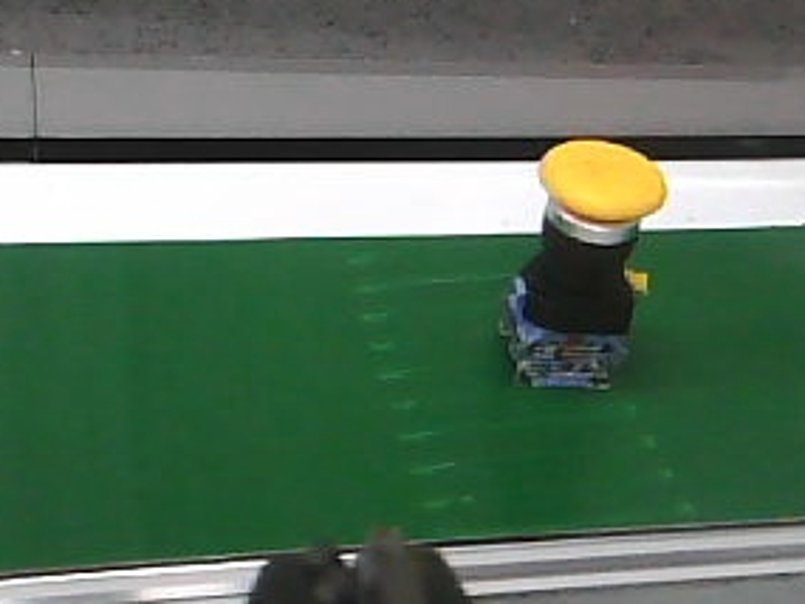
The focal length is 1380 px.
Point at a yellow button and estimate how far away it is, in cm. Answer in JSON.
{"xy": [603, 182], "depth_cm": 40.9}
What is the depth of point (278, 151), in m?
0.673
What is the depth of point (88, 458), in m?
0.402
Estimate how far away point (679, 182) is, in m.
0.687
